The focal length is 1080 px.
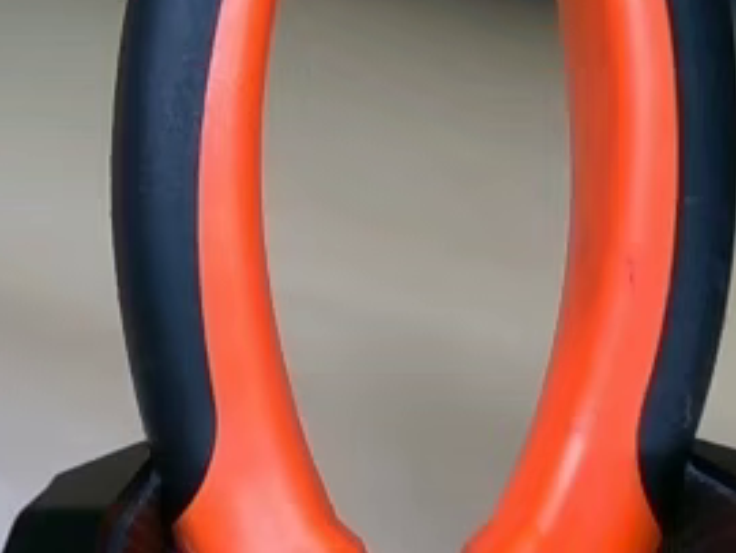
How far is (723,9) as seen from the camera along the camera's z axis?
0.094 metres

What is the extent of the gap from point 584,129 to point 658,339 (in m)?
0.020

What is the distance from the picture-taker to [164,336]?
8.5 cm

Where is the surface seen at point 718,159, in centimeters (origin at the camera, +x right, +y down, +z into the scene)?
(2.9, -0.9, 9.1)

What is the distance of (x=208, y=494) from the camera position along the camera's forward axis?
0.272 ft

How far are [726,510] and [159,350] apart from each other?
0.046 meters

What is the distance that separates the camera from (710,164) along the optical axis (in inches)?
3.57

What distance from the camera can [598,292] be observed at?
89 mm

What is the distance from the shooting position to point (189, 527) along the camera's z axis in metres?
0.083

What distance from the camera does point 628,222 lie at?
0.293ft

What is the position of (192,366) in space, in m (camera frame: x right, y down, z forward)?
(-0.014, 0.007, 0.084)

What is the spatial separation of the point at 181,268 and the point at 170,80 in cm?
1.5

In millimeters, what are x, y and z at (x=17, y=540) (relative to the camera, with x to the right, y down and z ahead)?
(-26, 19, 76)

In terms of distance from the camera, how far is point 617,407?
8.7cm

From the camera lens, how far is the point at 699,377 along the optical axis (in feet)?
0.293
